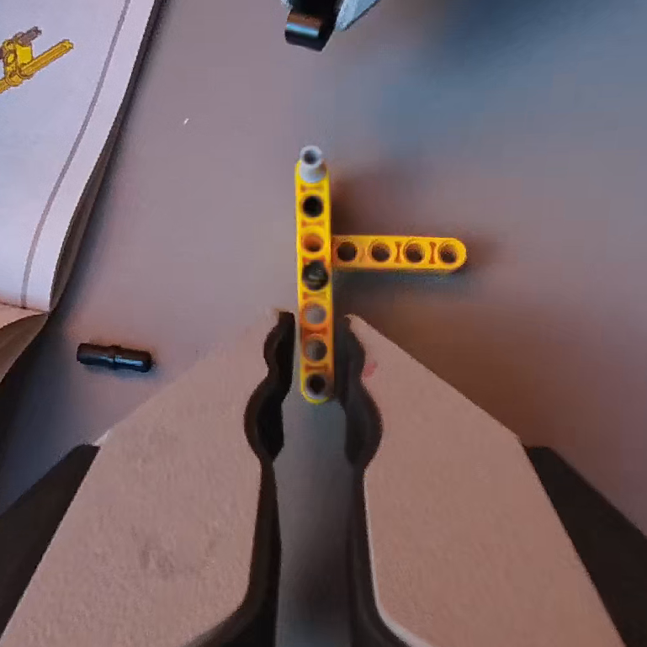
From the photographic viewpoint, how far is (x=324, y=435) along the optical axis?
154mm

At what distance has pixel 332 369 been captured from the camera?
0.151 metres

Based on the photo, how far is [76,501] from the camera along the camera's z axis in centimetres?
8.4

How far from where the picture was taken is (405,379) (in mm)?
108

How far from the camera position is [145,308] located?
0.164m

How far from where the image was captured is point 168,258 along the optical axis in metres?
0.169

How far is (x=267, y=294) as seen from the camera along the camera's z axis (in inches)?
6.54
